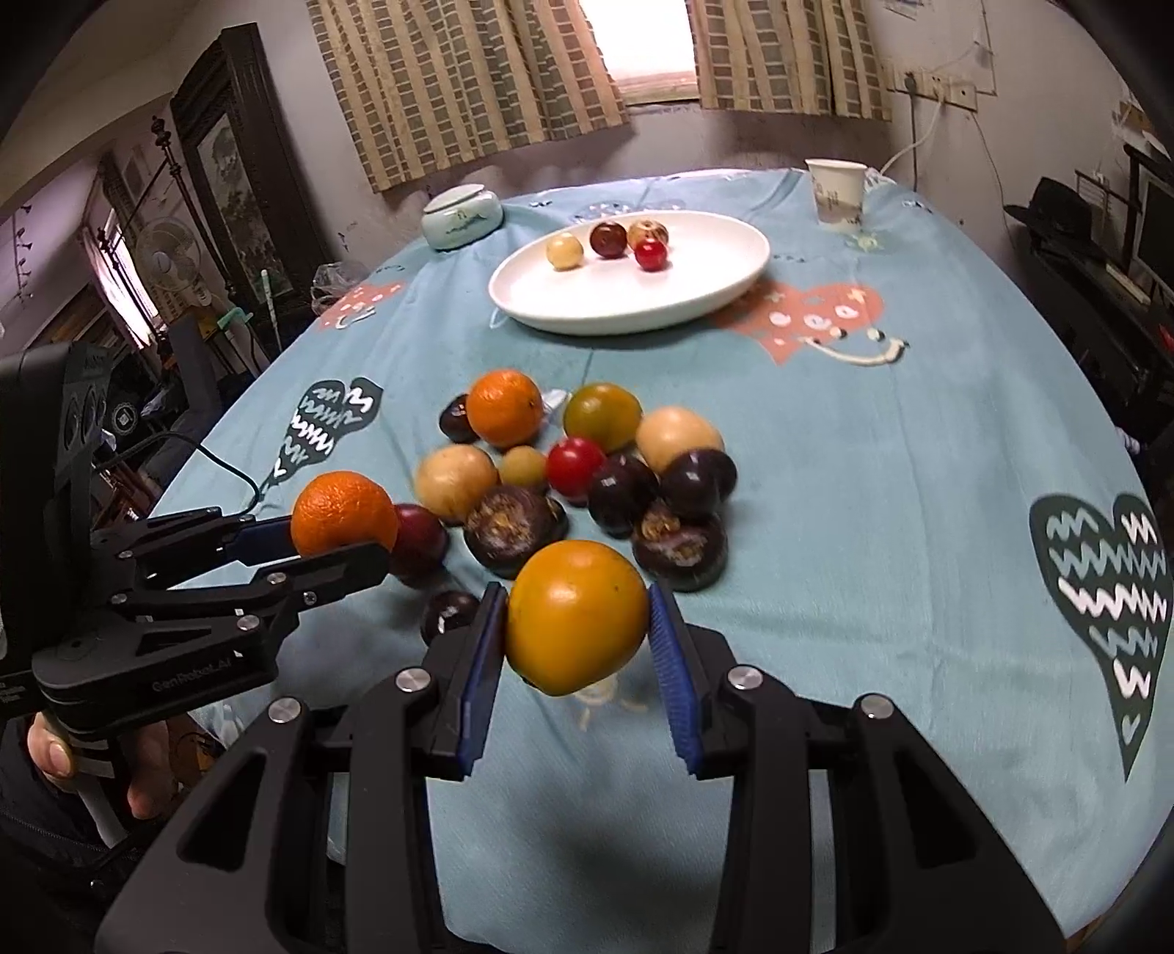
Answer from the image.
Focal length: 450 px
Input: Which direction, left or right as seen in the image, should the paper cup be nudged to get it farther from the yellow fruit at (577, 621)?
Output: Right.
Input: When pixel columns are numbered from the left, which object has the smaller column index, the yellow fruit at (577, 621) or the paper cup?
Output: The yellow fruit.
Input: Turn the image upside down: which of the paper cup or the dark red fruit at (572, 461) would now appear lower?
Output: The paper cup.
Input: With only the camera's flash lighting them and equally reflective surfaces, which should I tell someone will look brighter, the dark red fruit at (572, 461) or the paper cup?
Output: The dark red fruit.
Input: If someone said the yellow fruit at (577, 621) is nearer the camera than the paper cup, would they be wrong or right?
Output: Right.
